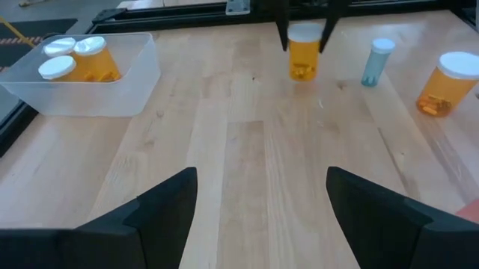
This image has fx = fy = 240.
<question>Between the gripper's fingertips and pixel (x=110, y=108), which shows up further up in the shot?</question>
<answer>pixel (x=110, y=108)</answer>
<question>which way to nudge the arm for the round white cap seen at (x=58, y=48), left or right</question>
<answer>left</answer>
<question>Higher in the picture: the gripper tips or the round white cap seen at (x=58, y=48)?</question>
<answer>the round white cap seen at (x=58, y=48)</answer>
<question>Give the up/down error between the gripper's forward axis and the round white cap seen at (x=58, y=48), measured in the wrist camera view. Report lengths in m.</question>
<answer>0.058 up</answer>
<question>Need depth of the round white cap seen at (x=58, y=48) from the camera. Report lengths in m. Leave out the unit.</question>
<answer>0.358</answer>
